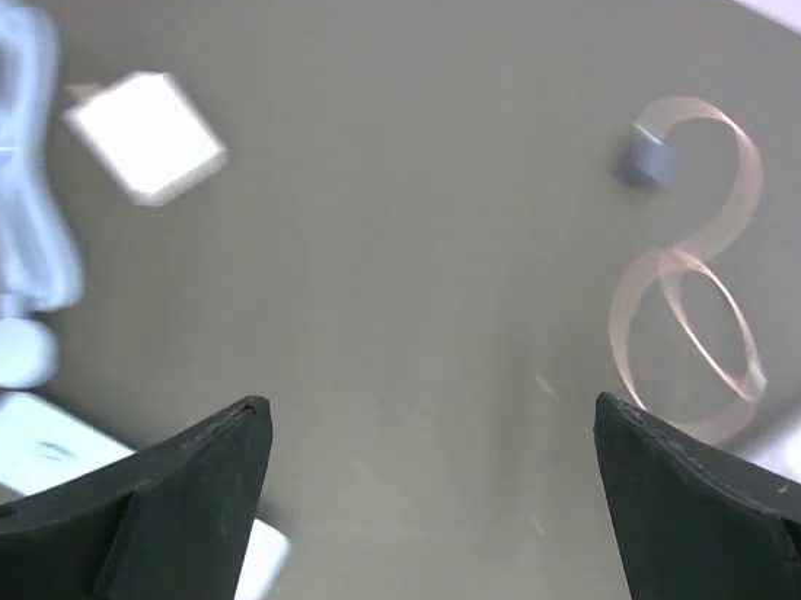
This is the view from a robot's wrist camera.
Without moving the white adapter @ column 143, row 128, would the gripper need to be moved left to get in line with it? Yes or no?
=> yes
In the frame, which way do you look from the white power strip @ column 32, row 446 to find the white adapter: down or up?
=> up
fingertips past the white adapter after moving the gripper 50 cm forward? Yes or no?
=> yes
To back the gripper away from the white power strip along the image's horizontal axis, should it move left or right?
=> right
